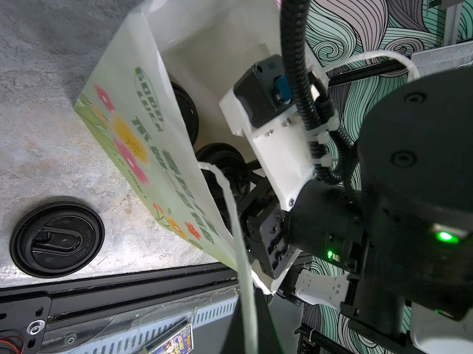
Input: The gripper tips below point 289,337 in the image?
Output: No.
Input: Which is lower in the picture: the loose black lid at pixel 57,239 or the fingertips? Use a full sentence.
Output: In the picture, the fingertips appear lower than the loose black lid at pixel 57,239.
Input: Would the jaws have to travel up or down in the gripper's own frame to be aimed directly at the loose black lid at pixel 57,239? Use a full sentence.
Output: To aim directly at the loose black lid at pixel 57,239, the end effector must shift, in its own frame, down.
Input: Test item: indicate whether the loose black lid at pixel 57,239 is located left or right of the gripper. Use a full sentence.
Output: With respect to the fingers, the loose black lid at pixel 57,239 is located on the left.
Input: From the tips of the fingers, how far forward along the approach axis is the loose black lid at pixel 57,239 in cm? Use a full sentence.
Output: The loose black lid at pixel 57,239 lies ahead of the gripper tips, along the gripper axis, by 13.1cm.
